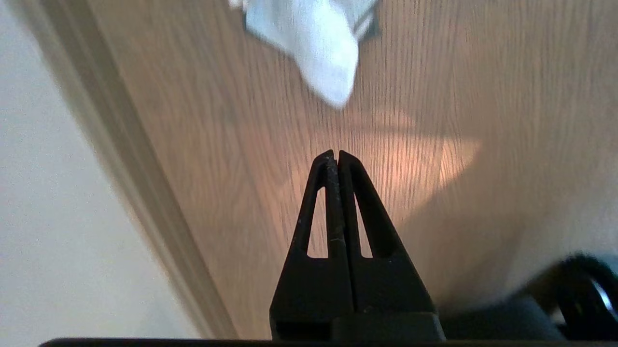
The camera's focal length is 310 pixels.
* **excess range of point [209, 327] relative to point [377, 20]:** 247mm
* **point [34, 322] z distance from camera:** 262mm
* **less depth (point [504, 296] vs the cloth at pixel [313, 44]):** The cloth at pixel [313, 44]
